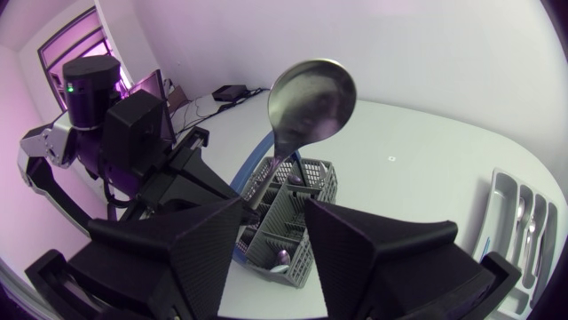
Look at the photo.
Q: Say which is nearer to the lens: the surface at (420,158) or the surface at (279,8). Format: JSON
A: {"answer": "surface at (420,158)"}
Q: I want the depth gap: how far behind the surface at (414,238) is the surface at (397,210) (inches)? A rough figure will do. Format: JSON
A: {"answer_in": 12}
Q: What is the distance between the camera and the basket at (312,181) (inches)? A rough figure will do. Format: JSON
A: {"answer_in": 16}
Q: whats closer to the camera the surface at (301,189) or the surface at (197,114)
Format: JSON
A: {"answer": "surface at (301,189)"}
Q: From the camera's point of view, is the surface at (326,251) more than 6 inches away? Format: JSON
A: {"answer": false}
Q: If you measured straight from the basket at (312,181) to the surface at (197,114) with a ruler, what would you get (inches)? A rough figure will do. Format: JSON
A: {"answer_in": 39}
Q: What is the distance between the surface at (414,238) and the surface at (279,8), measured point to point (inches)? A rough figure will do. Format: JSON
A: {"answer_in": 35}
